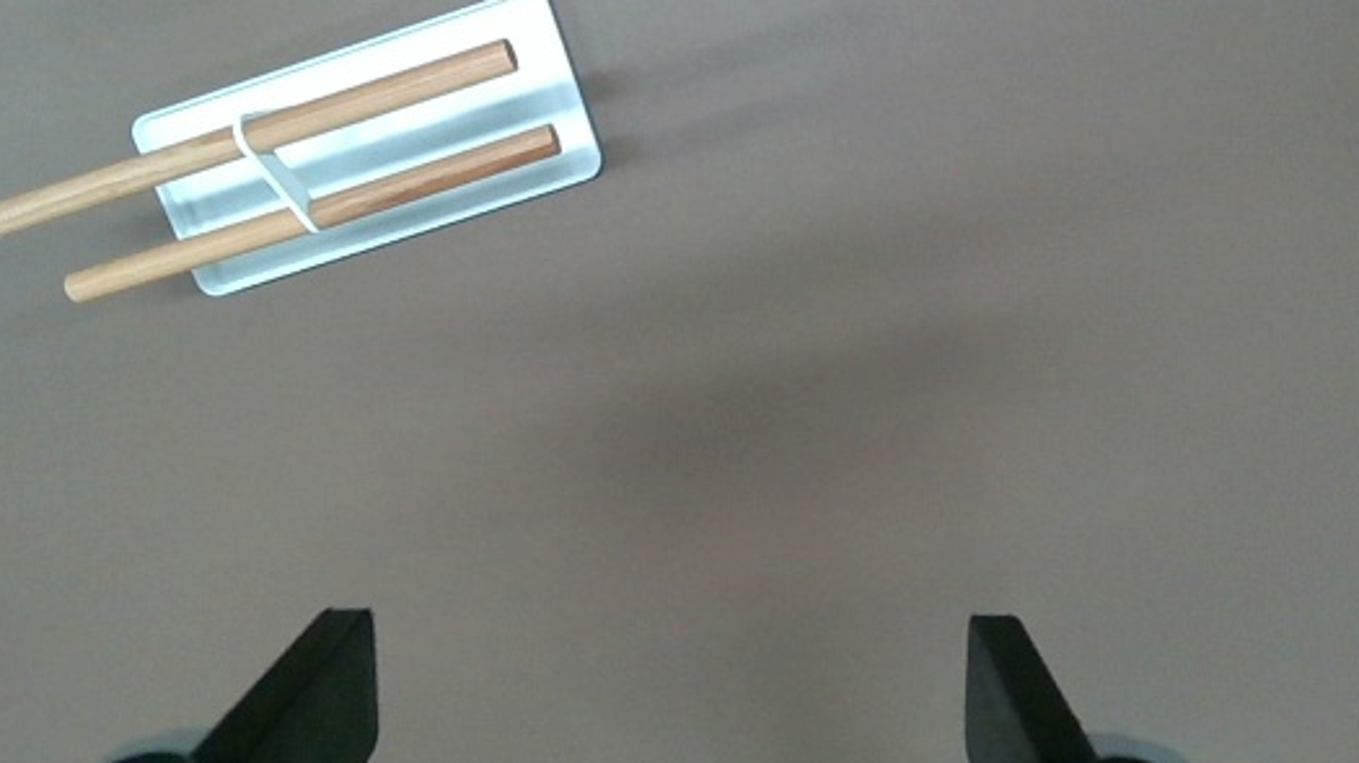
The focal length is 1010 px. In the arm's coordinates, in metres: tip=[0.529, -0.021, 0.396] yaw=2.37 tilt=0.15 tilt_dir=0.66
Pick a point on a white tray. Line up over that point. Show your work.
White tray: at (537, 94)
Spot straight below the gripper: (734, 192)
Error right in the picture ≈ -0.105 m
Error up in the picture ≈ 0.057 m
Picture right, in the arm's axes = (cos(yaw), sin(yaw)) = (cos(2.37), sin(2.37)) = (-0.717, 0.697)
Picture up, in the arm's axes = (-sin(yaw), cos(yaw)) = (-0.697, -0.717)
Move = error right × picture right + error up × picture up = -0.105 × (-0.717, 0.697) + 0.057 × (-0.697, -0.717) = (0.036, -0.114) m
Target = tip + move = (0.529, -0.021) + (0.036, -0.114) = (0.565, -0.135) m
Length of the move = √(0.036² + (-0.114)²) = 0.120 m
Lined up to begin with (within 0.02 m)? 0.120 ≥ 0.02, so no
